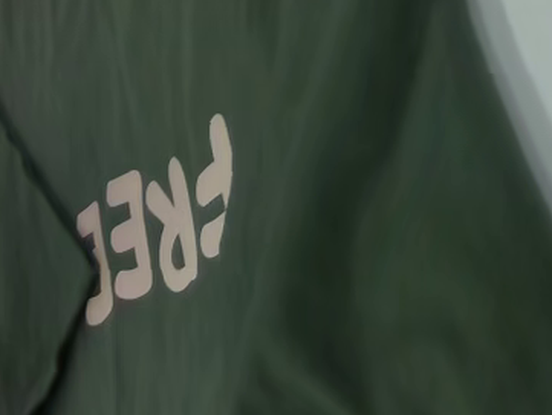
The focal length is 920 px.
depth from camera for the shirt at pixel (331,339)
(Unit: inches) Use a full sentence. The scene depth at the shirt at pixel (331,339) is 10 in.
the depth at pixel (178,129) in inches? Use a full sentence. The z-distance from the camera to pixel (178,129) is 14 in.
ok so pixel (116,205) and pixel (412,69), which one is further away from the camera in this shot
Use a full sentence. Between pixel (116,205) and pixel (412,69), the object deeper in the scene is pixel (116,205).
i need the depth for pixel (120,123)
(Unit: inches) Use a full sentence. Pixel (120,123) has a depth from the camera of 16 in.
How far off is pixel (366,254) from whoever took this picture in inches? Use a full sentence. From the lens, pixel (366,254) is about 10 in away.
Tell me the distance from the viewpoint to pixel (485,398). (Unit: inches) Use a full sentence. The camera is separated from pixel (485,398) by 9 in.
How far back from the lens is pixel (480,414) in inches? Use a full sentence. The range from the camera to pixel (480,414) is 9 in.
